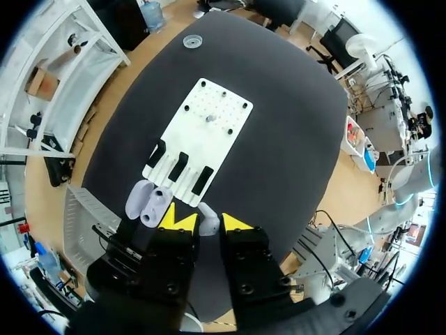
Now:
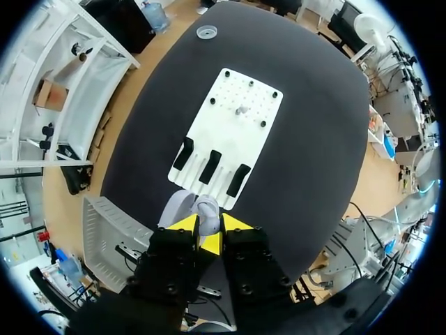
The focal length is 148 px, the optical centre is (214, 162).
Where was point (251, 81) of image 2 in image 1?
[224, 92]
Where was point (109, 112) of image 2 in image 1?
[95, 107]
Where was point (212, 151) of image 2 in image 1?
[181, 153]
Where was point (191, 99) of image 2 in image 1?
[168, 105]
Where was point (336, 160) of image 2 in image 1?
[302, 168]
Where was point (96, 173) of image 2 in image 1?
[78, 167]
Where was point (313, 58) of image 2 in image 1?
[290, 72]
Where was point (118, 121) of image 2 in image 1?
[103, 116]
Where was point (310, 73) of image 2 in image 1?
[285, 86]
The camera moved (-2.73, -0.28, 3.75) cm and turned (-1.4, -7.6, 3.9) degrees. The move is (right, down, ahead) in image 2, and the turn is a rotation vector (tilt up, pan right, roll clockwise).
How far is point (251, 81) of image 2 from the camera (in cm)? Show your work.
Match in image 1: (224, 92)
Lens distortion: too large to triangulate
Depth: about 29.1 cm
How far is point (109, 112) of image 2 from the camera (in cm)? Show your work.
Match in image 1: (95, 107)
Lens distortion: too large to triangulate
Depth: about 115.3 cm
